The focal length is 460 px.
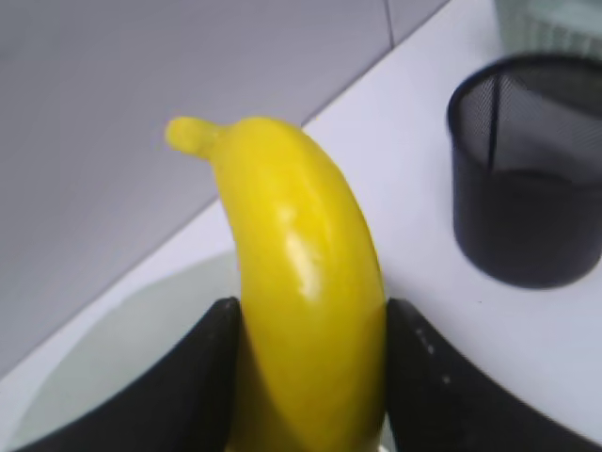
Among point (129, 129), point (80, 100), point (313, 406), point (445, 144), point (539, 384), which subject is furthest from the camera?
point (445, 144)

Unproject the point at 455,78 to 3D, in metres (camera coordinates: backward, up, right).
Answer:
(-0.328, 0.092, 0.109)

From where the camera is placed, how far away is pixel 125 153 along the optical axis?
0.901 ft

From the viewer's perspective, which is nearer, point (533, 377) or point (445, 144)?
point (533, 377)

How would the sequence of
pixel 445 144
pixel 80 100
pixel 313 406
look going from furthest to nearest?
1. pixel 445 144
2. pixel 80 100
3. pixel 313 406

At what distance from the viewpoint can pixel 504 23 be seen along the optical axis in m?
0.309

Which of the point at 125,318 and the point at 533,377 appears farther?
the point at 125,318

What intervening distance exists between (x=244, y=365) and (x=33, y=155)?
0.634 feet

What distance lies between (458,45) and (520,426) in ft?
1.071

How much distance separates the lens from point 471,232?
0.238 metres

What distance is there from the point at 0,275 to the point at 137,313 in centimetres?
7.6

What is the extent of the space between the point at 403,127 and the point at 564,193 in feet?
0.495

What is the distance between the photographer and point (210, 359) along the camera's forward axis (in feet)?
0.288

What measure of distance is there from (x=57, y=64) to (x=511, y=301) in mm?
251

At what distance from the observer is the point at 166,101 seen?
275mm

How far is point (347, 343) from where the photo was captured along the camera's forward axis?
9.6 centimetres

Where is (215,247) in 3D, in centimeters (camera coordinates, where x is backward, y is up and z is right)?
(-29.5, -2.4, -5.4)

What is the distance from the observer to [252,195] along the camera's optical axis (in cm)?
11.2

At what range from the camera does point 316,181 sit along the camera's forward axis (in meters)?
0.109

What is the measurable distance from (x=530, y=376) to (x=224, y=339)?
0.578 feet

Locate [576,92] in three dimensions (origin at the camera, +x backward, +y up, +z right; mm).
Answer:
(-213, 53, 126)

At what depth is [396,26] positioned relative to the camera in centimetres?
37.6

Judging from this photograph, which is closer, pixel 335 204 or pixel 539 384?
pixel 335 204
